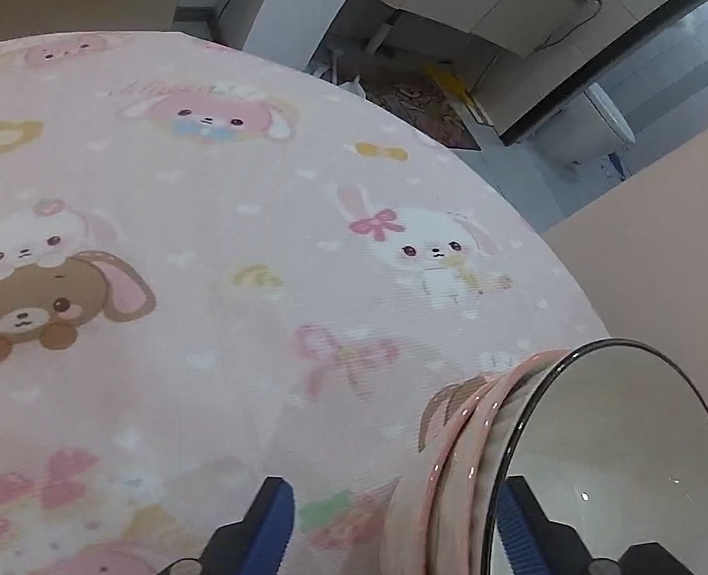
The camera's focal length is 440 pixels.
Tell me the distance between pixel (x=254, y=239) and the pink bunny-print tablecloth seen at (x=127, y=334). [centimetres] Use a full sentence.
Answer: A straight line from pixel (x=254, y=239) to the pink bunny-print tablecloth seen at (x=127, y=334) would be 6.9 centimeters long.
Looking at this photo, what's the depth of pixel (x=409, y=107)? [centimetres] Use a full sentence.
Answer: Along the camera's viewing axis, pixel (x=409, y=107) is 168.6 centimeters out.
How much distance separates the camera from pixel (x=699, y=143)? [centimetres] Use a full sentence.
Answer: The distance from the camera to pixel (x=699, y=143) is 29.8 centimeters.
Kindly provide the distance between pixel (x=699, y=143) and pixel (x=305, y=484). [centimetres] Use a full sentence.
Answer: Between pixel (x=699, y=143) and pixel (x=305, y=484), the distance is 43.0 centimeters.
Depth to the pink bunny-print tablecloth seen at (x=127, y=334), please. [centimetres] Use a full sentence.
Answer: The camera is separated from the pink bunny-print tablecloth seen at (x=127, y=334) by 14.4 centimeters.
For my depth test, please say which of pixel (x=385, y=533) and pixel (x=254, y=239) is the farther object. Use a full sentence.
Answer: Of pixel (x=385, y=533) and pixel (x=254, y=239), the camera is farther from pixel (x=254, y=239).
